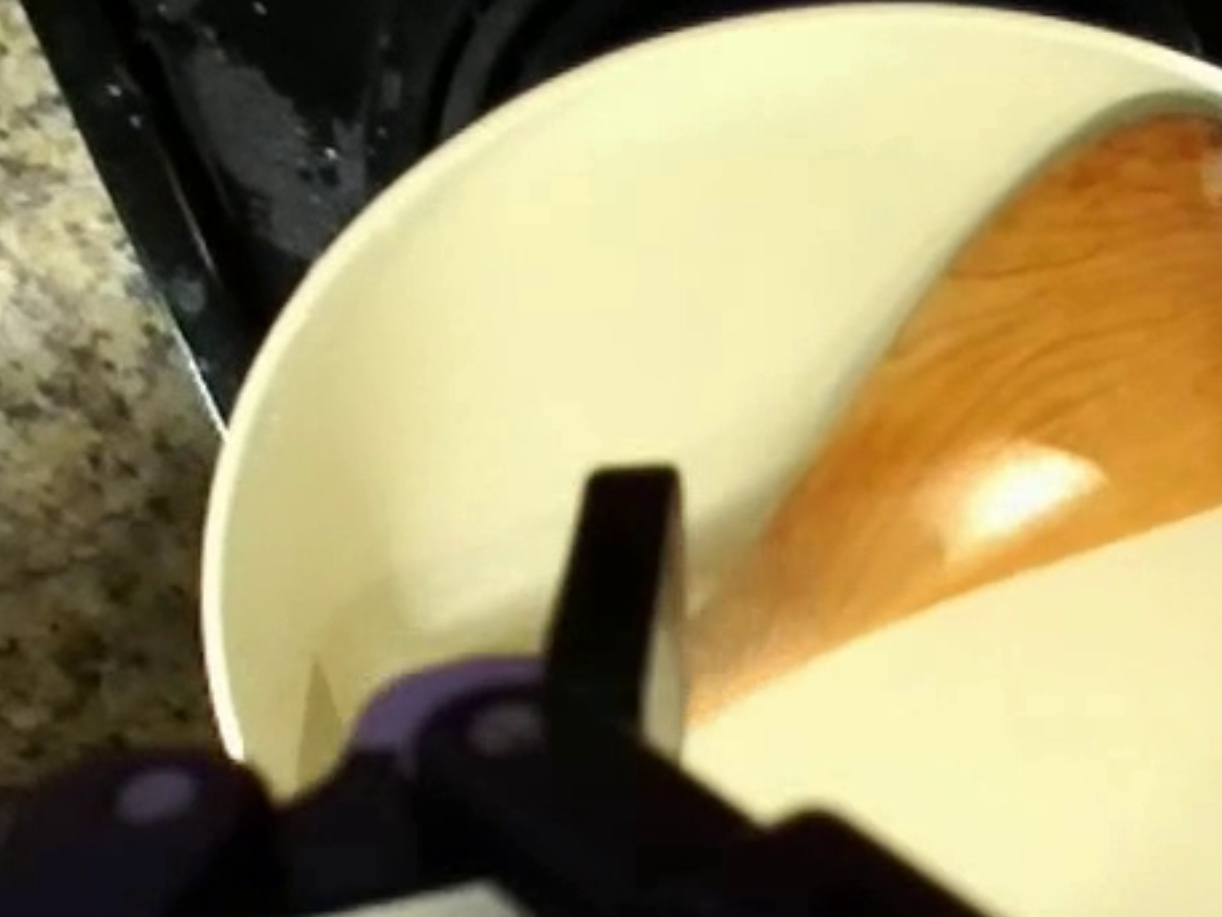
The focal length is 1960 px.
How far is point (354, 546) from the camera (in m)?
0.43
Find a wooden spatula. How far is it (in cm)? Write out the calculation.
Position in the image: (1164, 335)
Endpoints: (962, 249), (1087, 550)
Apparent size = sqrt((1087 - 962)^2 + (550 - 249)^2) = 326 px
True size ≈ 6.9 cm
Depth = focal length * true size / apparent size = 1960 * 6.9 / 326 = 41.5 cm
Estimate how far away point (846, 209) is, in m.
0.40
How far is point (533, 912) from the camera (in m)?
0.10
